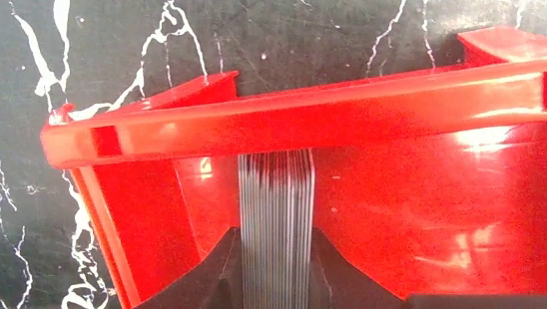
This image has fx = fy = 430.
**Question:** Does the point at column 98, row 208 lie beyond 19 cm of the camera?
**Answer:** no

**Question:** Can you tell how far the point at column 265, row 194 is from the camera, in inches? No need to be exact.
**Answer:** about 5 in

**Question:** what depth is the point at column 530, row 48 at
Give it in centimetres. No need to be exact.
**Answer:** about 11 cm

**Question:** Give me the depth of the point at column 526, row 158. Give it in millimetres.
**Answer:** about 147 mm

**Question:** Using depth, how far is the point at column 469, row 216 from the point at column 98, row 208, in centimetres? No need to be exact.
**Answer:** about 13 cm

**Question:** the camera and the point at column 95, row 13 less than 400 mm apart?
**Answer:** yes

